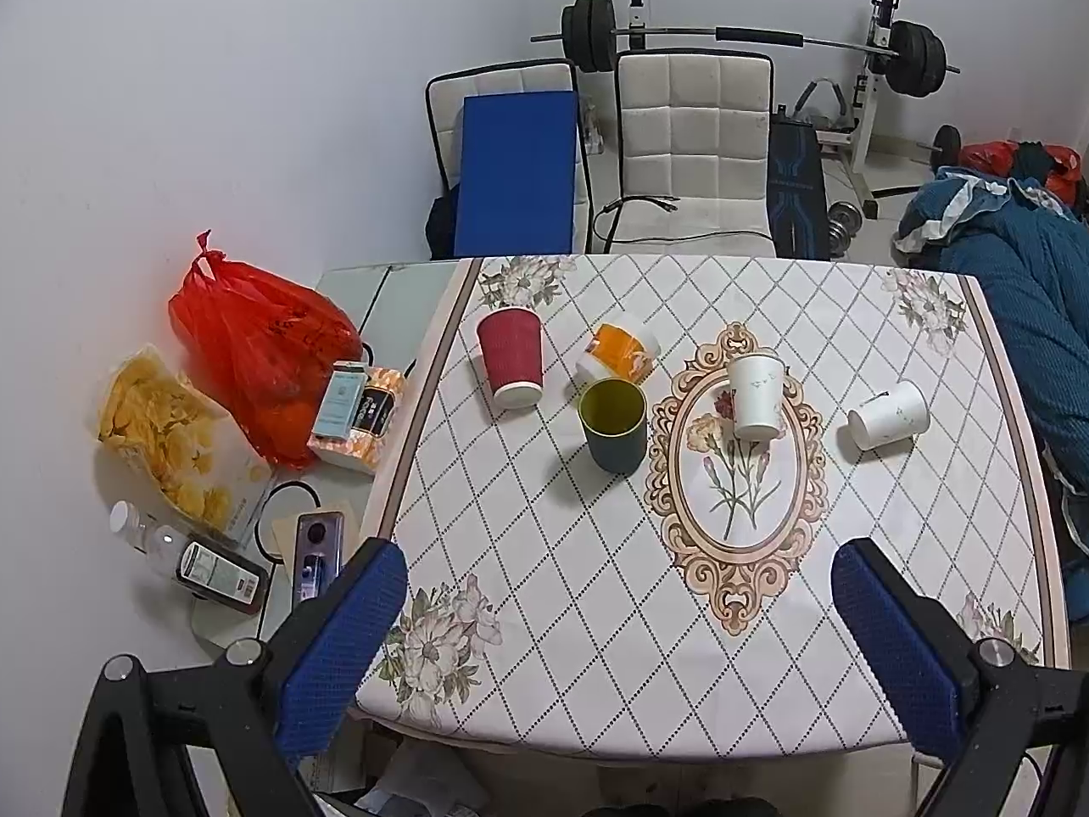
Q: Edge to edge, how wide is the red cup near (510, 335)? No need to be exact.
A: 0.07 m
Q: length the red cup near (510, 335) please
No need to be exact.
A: 0.13 m
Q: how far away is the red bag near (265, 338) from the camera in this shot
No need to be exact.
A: 0.56 m
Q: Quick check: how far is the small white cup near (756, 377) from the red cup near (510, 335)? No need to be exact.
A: 0.30 m
